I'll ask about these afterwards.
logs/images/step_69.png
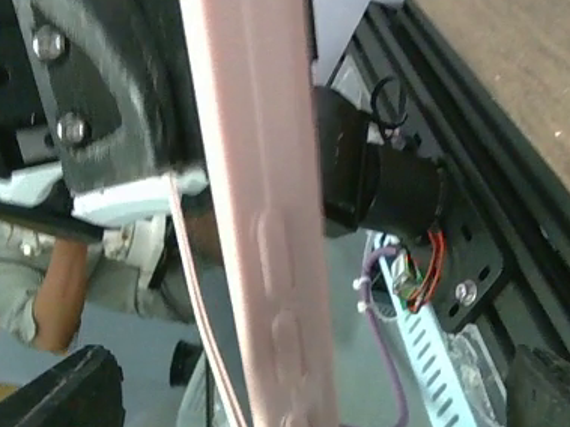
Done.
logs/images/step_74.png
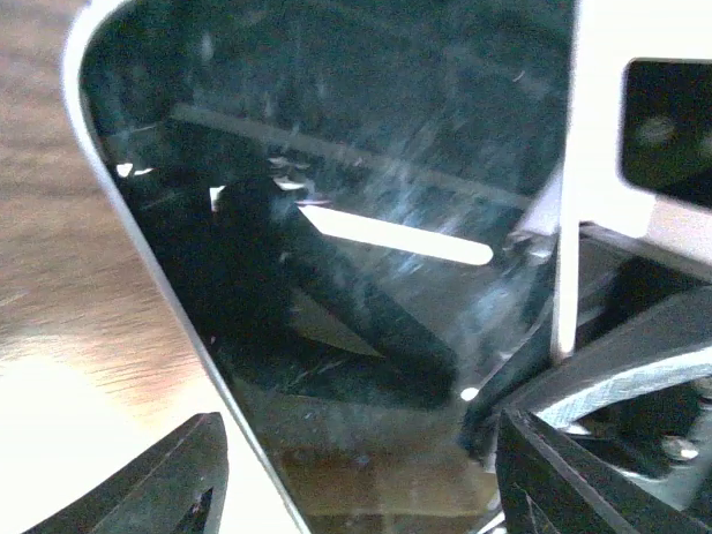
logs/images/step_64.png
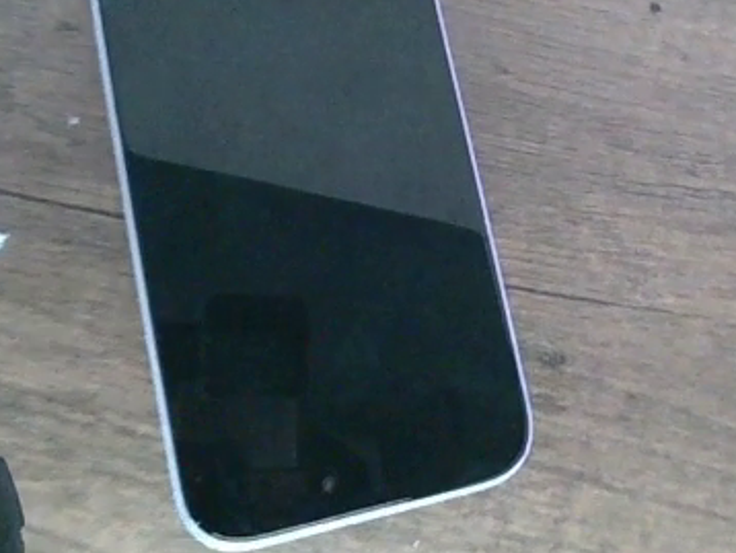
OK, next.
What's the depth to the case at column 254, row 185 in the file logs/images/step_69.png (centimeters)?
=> roughly 6.1 cm
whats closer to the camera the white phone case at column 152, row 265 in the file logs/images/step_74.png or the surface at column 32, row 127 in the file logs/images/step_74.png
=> the surface at column 32, row 127 in the file logs/images/step_74.png
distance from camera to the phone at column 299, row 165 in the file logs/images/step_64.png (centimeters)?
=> roughly 16.1 cm
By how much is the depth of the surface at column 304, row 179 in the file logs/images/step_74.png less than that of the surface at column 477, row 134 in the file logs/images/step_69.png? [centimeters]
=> 25.7 cm
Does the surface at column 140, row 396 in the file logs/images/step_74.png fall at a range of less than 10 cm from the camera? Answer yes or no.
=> no
